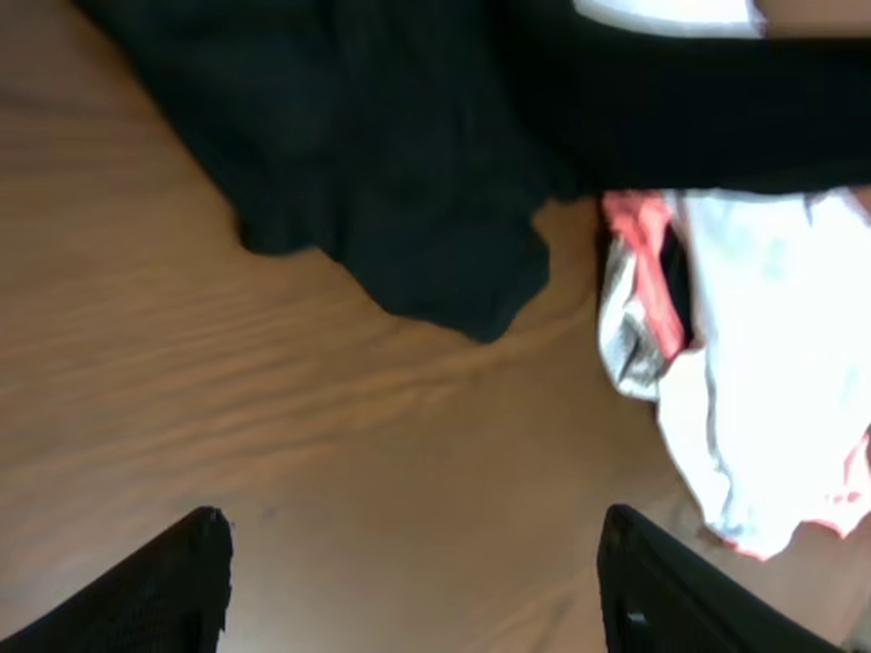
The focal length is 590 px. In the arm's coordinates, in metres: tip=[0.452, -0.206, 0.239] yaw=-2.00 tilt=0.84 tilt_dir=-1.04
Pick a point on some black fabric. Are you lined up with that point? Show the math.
Black fabric: pixel (781, 115)
Going straight down, the gripper lands at: (139, 473)
Offset right in the image ≈ 0.249 m
Offset up in the image ≈ 0.178 m
Image right, in the arm's axes = (cos(yaw), sin(yaw)) = (cos(-2.00), sin(-2.00)) = (-0.416, -0.909)
Image up, in the arm's axes = (-sin(yaw), cos(yaw)) = (0.909, -0.416)
Move = offset right · image right + offset up · image up = 0.249 · (-0.416, -0.909) + 0.178 · (0.909, -0.416) = (0.058, -0.300) m
New position = tip + move = (0.452, -0.206) + (0.058, -0.300) = (0.510, -0.506) m
Distance to move = √(0.058² + (-0.300)²) = 0.306 m
Lined up (within 0.02 m)? 0.306 ≥ 0.02, so no
